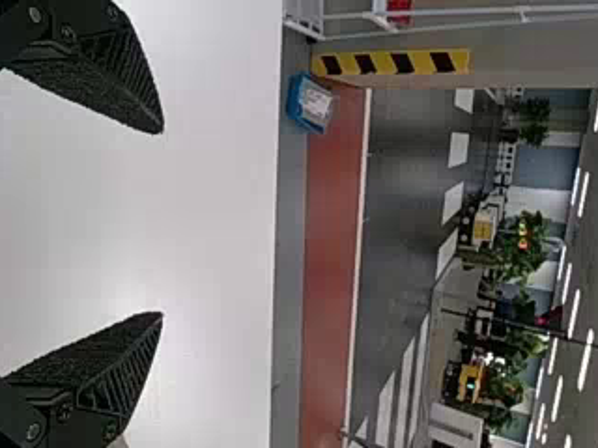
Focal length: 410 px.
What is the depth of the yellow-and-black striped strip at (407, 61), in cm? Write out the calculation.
Physical size ≈ 78.7 cm
Edges: (312, 63), (469, 61)
Apparent size = √((469 − 312)² + (63 − 61)²) = 157 px
Depth = focal length × physical size / apparent size = 410 × 78.7 / 157 = 205.5 cm
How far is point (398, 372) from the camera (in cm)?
508.3
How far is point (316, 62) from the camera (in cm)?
212.4
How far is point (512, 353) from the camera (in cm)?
979.3
